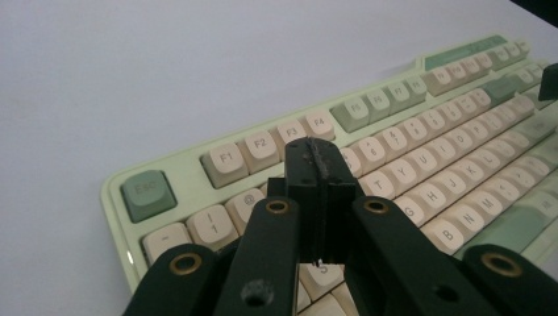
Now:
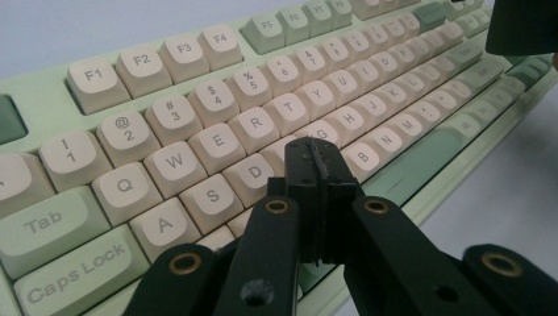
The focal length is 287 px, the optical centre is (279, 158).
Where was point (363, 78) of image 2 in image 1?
[442, 156]
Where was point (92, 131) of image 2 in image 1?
[222, 203]
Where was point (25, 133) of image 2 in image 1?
[175, 204]
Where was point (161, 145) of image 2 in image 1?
hidden
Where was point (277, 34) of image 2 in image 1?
[364, 116]
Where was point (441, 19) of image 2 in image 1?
[511, 92]
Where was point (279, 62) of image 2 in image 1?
[368, 143]
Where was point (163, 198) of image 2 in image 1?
hidden
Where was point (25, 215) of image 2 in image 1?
hidden
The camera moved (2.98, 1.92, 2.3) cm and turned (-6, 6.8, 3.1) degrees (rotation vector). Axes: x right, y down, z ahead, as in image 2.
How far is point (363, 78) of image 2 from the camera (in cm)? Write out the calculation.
In image 1: (442, 156)
Lens distortion: small
Without the rotation = (442, 156) rotated by (6, -6.8, -3.1) degrees = (400, 119)
Parallax in y = 119 - 78 = 41 px
Pixels from centre = 119 - 158 = -39 px
Depth = (focal length * move down - pixels from centre * move ahead) / parallax = (287 * 1.92 - (-39) * 2.3) / 41 = (551.04 - (-89.7)) / 41 = 640.74 / 41 = 15.6 cm
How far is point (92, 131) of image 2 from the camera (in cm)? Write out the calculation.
In image 1: (222, 203)
Lens distortion: small
Without the rotation = (222, 203) rotated by (6, -6.8, -3.1) degrees = (188, 177)
Parallax in x = 188 - 92 = 96 px
Pixels from centre = 188 - 279 = -91 px
Depth = (focal length * move right - pixels from centre * move ahead) / parallax = (287 * 2.98 - (-91) * 2.3) / 96 = (855.26 - (-209.3)) / 96 = 1064.56 / 96 = 11.1 cm
